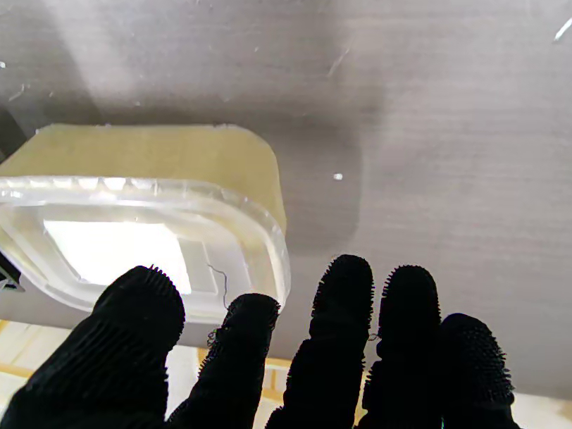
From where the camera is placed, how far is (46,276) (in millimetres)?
228

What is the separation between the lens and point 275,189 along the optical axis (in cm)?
20.1

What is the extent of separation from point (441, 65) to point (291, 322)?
0.266 m

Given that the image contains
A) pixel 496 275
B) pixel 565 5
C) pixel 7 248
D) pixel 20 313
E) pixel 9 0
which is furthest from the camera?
pixel 20 313

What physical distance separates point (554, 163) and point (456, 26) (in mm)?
86

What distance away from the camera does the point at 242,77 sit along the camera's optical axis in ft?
0.583

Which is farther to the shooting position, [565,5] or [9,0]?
[9,0]

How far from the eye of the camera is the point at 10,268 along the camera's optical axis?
0.306 metres

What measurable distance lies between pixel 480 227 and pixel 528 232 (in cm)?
2.6

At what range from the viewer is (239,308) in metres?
0.132

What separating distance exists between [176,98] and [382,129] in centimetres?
10.1

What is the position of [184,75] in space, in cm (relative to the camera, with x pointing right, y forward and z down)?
(-4.7, 18.2, -6.4)

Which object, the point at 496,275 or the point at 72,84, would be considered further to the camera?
the point at 496,275

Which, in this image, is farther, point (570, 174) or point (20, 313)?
point (20, 313)

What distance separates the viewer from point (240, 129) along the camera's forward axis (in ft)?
0.651

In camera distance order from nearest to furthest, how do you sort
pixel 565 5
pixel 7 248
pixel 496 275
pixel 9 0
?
1. pixel 565 5
2. pixel 9 0
3. pixel 7 248
4. pixel 496 275

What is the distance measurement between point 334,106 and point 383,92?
0.073 ft

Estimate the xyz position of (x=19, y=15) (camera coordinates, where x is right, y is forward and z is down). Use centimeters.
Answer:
(-11.8, 17.3, -8.8)

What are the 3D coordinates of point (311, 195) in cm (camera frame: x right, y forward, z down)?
(1.5, 23.0, -1.1)

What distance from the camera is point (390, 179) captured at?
209mm

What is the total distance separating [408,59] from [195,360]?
36.8cm

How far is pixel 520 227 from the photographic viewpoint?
0.718ft

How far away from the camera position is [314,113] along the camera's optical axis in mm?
186
